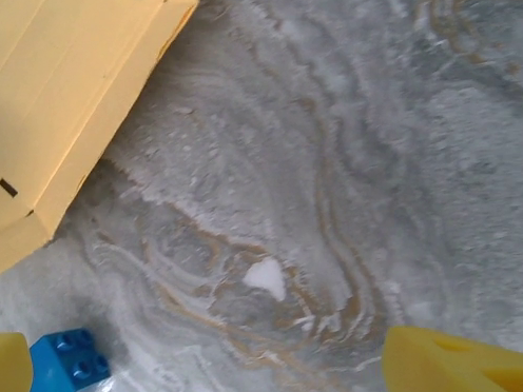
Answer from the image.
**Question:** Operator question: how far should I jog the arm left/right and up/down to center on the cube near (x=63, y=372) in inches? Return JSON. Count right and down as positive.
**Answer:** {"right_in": -2.6, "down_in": 3.4}

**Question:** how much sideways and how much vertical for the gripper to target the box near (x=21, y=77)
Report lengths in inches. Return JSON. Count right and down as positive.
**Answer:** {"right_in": -4.8, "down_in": -1.0}

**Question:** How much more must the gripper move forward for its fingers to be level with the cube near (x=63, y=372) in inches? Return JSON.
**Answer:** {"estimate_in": 2.7}

